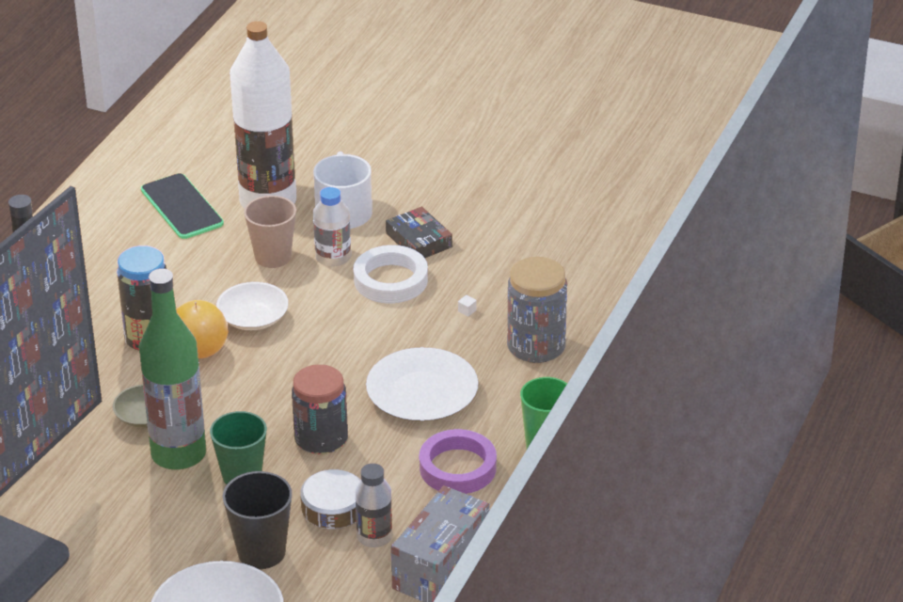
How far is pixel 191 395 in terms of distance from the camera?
324.2cm

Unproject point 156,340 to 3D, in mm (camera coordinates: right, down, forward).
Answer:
(-382, 51, 3186)

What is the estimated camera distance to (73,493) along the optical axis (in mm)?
3273

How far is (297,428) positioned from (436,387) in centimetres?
22.8

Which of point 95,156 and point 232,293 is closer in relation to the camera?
point 232,293

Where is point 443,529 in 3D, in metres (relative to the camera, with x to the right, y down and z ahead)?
(-0.010, 0.288, 3.105)

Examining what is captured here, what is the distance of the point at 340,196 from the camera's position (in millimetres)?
3604

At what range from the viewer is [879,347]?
15.084ft

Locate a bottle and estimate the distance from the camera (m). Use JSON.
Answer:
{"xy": [373, 507], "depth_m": 3.144}

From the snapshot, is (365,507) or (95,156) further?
(95,156)

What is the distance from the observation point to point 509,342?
348.2 cm

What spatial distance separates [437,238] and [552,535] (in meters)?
0.775

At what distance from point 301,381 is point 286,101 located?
1.810 feet

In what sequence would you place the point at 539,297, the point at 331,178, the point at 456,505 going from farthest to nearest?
the point at 331,178
the point at 539,297
the point at 456,505

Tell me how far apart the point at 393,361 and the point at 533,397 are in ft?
0.847

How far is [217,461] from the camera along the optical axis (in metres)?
3.266

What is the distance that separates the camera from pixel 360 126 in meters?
3.945

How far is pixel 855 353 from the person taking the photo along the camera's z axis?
15.043ft
